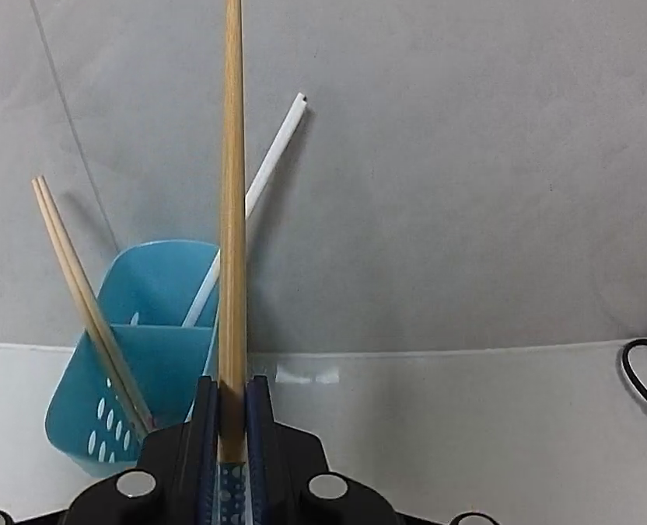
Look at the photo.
The spot at pixel 40,4 has a depth from the camera of 19.0 cm.
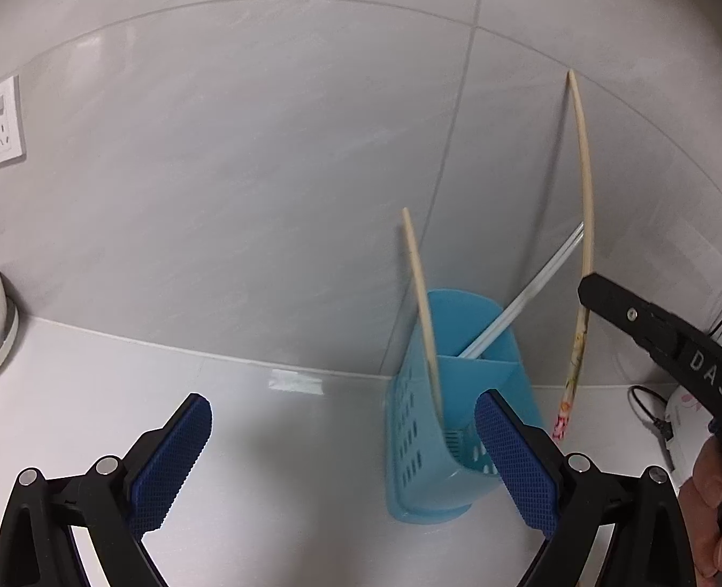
The spot at pixel 325,109 has a depth from the camera of 17.8 cm.
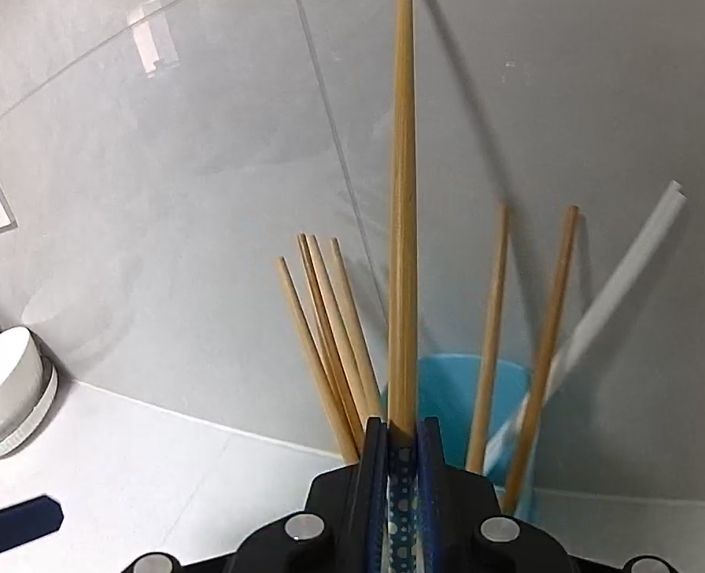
The spot at pixel 145,12 has a depth from the camera of 19.5 cm.
